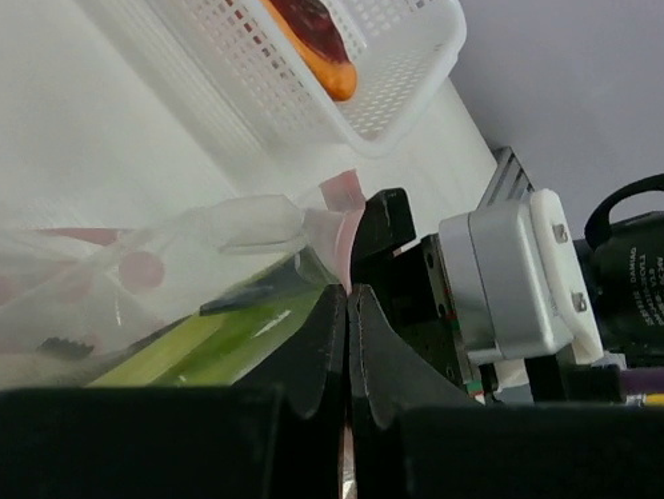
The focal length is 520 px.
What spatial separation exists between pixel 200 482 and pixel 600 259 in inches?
8.34

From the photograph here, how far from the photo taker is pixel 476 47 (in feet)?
2.28

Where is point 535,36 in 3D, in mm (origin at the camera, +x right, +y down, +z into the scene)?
(262, -274, 653)

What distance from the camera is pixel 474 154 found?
708 mm

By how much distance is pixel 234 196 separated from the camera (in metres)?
0.42

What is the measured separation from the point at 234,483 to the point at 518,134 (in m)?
0.80

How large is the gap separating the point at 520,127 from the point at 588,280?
0.59 m

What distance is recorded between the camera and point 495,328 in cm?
13.9

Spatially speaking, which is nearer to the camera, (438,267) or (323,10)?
(438,267)

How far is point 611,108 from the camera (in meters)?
0.67

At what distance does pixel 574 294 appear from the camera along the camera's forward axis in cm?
14.0

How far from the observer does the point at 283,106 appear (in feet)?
1.34

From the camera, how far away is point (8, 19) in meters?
0.33

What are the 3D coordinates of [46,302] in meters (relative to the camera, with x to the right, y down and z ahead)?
(-0.170, 0.031, 0.313)

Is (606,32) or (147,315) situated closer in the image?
(147,315)

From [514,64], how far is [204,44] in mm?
447

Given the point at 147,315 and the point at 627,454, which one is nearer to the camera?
the point at 627,454

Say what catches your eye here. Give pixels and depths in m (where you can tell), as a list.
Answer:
- pink zip strip [340, 191]
- white perforated basket [402, 82]: 0.483 m
